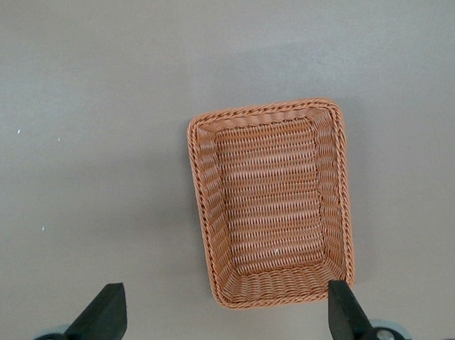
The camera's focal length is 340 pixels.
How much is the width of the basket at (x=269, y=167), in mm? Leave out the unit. 242
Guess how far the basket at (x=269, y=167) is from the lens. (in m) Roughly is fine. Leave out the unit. 0.60
